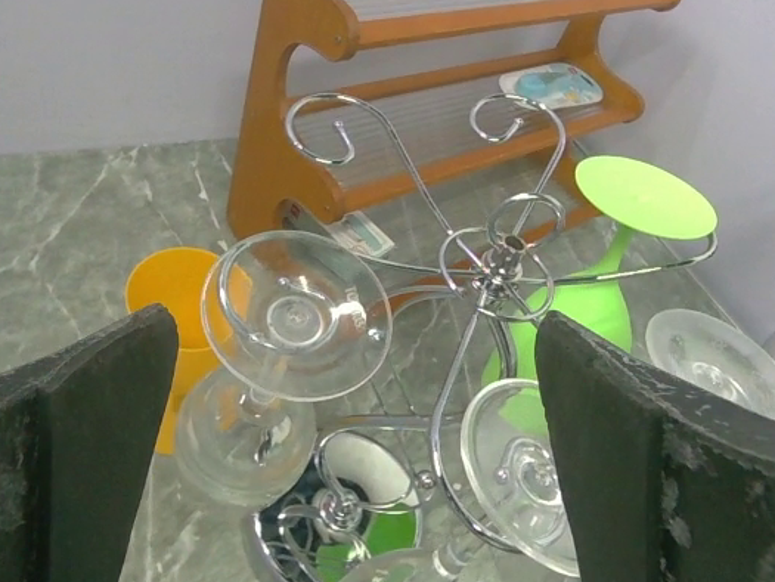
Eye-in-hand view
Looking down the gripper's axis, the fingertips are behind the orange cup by 187 mm.
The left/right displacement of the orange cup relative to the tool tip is 144 mm to the left.
